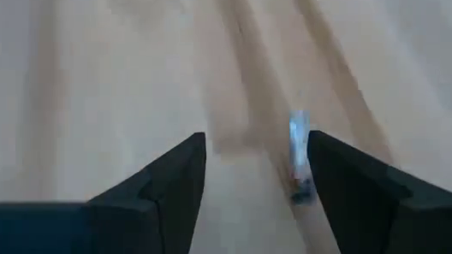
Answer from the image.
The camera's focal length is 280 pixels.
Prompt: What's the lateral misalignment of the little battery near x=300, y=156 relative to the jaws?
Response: 20mm right

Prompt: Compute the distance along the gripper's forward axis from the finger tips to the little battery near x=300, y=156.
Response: 15mm

